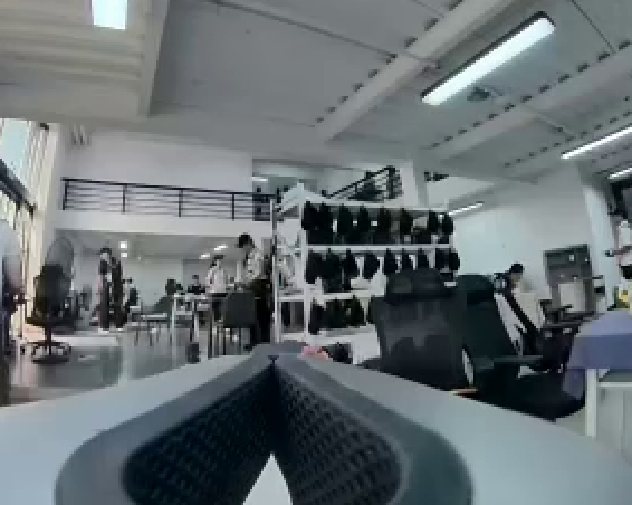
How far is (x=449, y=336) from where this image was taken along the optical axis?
1812 mm

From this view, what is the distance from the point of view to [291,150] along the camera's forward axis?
3610 millimetres

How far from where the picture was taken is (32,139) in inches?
162.14

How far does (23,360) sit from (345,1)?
4.749 meters

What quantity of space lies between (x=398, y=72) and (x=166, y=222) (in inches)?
160.35

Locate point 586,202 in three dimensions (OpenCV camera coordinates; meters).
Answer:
(4.016, -0.591, 4.370)

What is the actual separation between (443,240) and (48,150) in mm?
5823

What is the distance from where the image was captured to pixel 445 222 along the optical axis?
3849mm

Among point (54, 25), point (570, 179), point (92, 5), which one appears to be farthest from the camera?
point (570, 179)

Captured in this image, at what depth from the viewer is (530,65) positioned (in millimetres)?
2722

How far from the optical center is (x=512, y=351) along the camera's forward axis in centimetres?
191.8

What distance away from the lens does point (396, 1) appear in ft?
6.309

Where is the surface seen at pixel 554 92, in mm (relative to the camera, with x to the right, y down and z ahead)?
(2668, -1618, 3084)

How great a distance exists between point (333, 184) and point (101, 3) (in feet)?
17.332

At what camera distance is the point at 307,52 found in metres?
2.425

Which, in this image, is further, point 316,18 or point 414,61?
point 414,61

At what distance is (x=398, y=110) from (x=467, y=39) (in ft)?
4.047

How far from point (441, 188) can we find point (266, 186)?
295.7 centimetres

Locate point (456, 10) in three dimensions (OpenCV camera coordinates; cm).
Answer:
(106.2, -167.2, 197.0)

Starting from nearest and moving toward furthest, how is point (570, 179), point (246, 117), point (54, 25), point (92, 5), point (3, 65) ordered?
1. point (92, 5)
2. point (54, 25)
3. point (3, 65)
4. point (246, 117)
5. point (570, 179)

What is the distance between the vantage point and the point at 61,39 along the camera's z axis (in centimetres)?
178.5

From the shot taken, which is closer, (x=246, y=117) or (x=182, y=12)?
(x=182, y=12)

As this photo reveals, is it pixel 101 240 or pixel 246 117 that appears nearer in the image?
pixel 246 117
